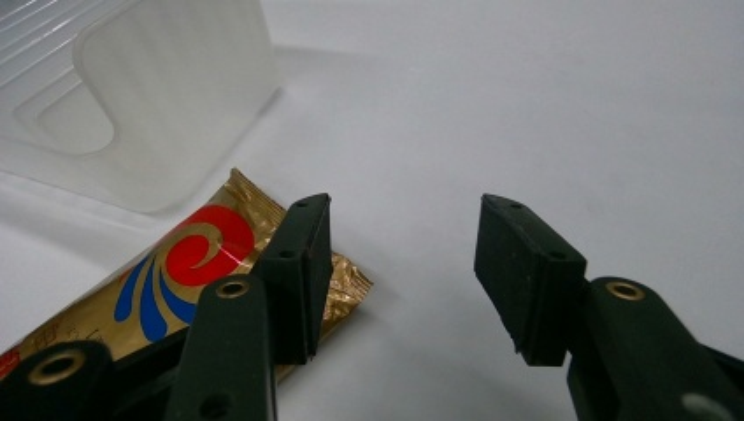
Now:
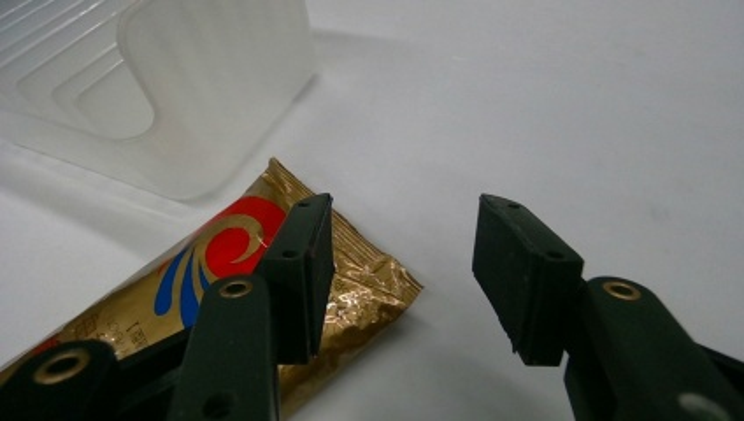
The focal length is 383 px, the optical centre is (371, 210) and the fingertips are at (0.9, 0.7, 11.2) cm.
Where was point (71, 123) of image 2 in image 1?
[32, 141]
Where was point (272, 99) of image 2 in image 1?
[236, 113]
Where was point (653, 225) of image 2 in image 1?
[589, 219]
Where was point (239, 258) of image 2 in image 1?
[198, 264]
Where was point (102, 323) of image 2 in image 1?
[62, 332]
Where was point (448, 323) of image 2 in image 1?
[402, 318]
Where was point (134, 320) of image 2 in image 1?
[94, 327]
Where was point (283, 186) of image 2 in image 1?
[244, 195]
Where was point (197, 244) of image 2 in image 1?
[158, 253]
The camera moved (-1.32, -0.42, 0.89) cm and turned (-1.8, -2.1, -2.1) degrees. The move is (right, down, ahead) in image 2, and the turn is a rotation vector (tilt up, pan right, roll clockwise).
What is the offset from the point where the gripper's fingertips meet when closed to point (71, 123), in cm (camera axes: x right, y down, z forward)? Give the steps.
In image 1: (32, 141)
Lens distortion: small
Without the rotation = (32, 141) rotated by (1.8, 2.1, 2.1) degrees = (57, 119)
Disparity in x = 57 - 71 = -14 px
Pixels from centre = 57 - 371 = -314 px
Depth = (focal length × move right - pixels from centre × move ahead) / disparity = (383 × (-1.32) - (-314) × 0.89) / (-14) = (-505.56 - (-279.46)) / (-14) = -226.1 / (-14) = 16.1 cm
Right of the camera ≈ -12.8 cm
Down from the camera ≈ -3.7 cm
From the fingertips = (right, down, depth) - fingertips = (-12.8, -3.7, 16.1) - (0.9, 0.7, 11.2) = (-13.7, -4.4, 4.9) cm
Between the fingers? no
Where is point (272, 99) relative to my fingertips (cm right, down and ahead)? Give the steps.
In image 1: (236, 113)
Lens distortion: small
Without the rotation = (236, 113) rotated by (1.8, 2.1, 2.1) degrees = (254, 97)
Disparity in x = 254 - 272 = -18 px
Pixels from centre = 254 - 371 = -117 px
Depth = (focal length × move right - pixels from centre × move ahead) / disparity = (383 × (-1.32) - (-117) × 0.89) / (-18) = (-505.56 - (-104.13)) / (-18) = -401.43 / (-18) = 22.3 cm
Right of the camera = (x - centre x) × depth / focal length = (272 - 371) × 22.3 / 383 = -5.8 cm
Down from the camera = (y - centre y) × depth / focal length = (99 - 210) × 22.3 / 383 = -6.5 cm
From the fingertips = (right, down, depth) - fingertips = (-5.8, -6.5, 22.3) - (0.9, 0.7, 11.2) = (-6.7, -7.2, 11.1) cm
Between the fingers? no
